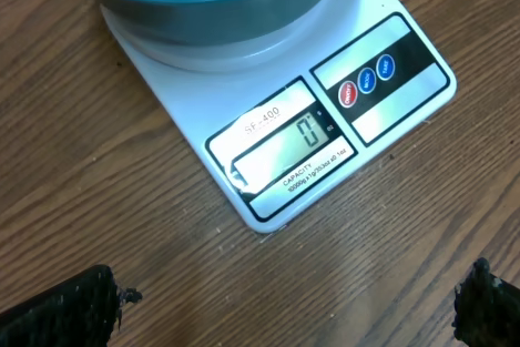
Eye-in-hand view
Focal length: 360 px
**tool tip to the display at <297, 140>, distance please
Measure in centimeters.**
~11.7 centimeters.

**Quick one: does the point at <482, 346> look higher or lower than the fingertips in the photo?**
Lower.

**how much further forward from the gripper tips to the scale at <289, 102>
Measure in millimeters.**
~128 millimeters.

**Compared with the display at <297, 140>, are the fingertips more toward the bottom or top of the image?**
Bottom.

